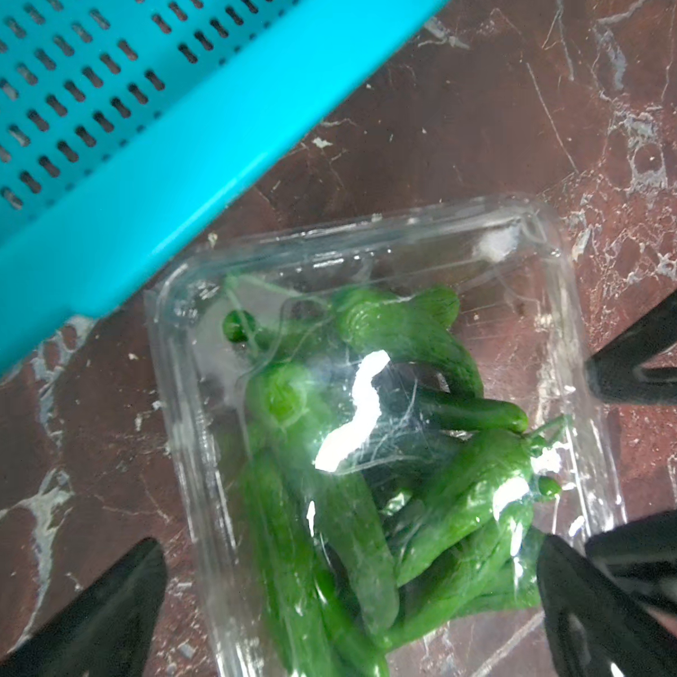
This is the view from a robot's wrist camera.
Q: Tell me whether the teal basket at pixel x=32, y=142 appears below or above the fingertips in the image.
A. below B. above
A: B. above
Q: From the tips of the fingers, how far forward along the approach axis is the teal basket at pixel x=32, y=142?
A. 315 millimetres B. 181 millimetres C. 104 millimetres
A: C. 104 millimetres
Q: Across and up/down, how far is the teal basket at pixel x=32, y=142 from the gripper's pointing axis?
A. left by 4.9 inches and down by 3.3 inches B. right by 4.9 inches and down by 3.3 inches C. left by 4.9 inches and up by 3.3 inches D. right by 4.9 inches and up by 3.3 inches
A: C. left by 4.9 inches and up by 3.3 inches
